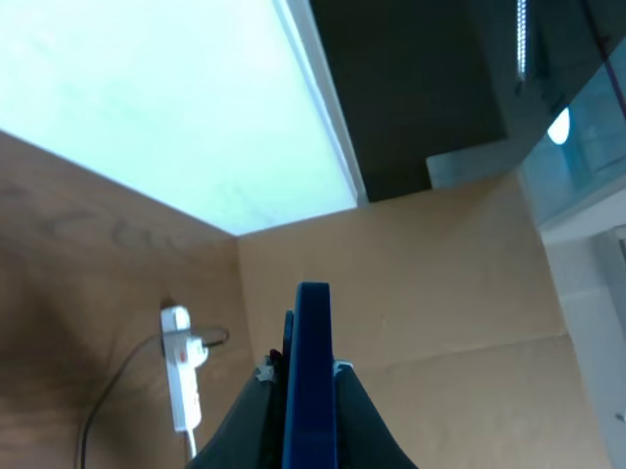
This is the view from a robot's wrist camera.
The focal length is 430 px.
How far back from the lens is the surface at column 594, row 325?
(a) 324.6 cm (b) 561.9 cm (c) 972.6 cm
(a)
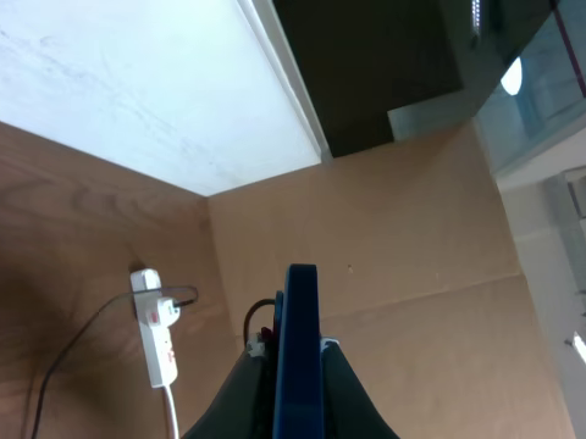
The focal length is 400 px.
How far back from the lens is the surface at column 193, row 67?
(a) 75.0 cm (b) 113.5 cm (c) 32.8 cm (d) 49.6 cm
(d)
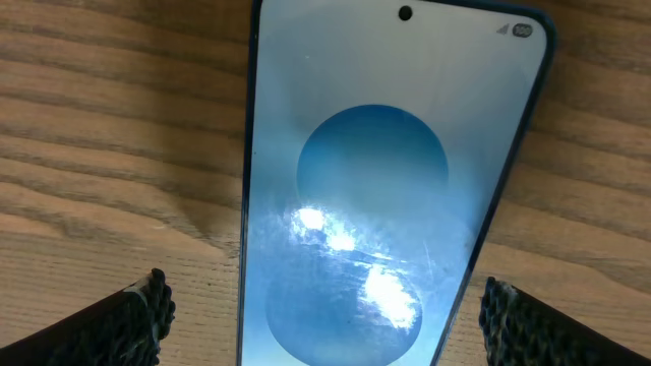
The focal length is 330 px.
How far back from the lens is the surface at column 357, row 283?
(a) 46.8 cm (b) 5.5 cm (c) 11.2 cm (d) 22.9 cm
(c)
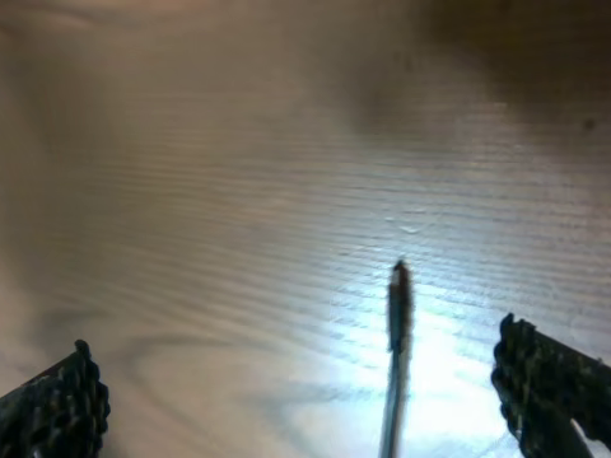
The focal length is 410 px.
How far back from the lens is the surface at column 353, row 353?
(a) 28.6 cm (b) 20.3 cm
(b)
